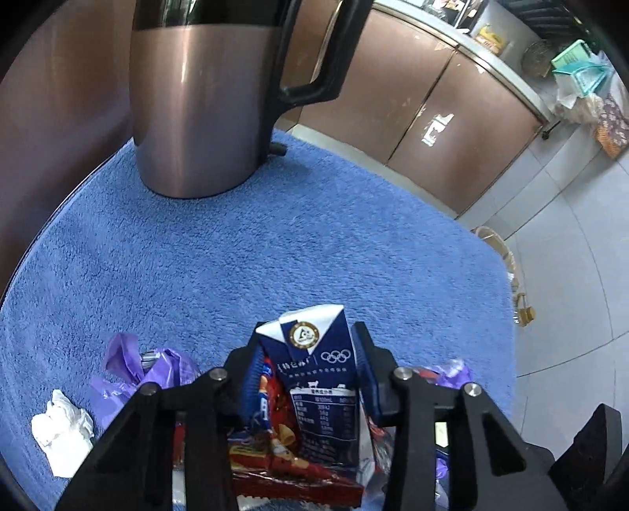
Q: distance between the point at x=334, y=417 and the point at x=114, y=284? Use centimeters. It's about 18.4 cm.
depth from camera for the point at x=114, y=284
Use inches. Approximately 5.7 in.
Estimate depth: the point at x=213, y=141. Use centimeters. The depth is 17.1 cm.
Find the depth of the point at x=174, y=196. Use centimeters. Depth: 19.7 cm.
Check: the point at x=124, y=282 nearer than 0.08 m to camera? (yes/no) No.
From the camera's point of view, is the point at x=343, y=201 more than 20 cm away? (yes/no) Yes.
